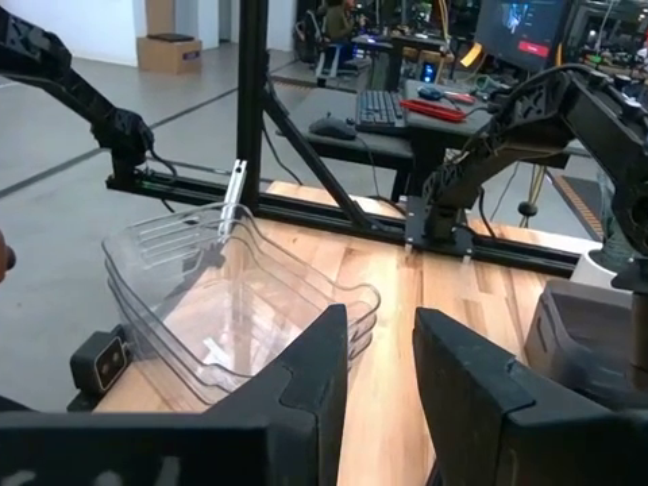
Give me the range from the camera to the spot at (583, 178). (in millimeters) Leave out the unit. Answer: 3574
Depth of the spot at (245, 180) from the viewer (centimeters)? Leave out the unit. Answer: 80.3
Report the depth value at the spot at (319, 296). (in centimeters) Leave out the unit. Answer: 64.1
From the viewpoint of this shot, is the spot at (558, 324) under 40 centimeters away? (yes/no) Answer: No
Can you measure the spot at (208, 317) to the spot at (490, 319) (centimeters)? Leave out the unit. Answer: 41.0
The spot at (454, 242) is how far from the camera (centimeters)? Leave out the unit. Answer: 79.4
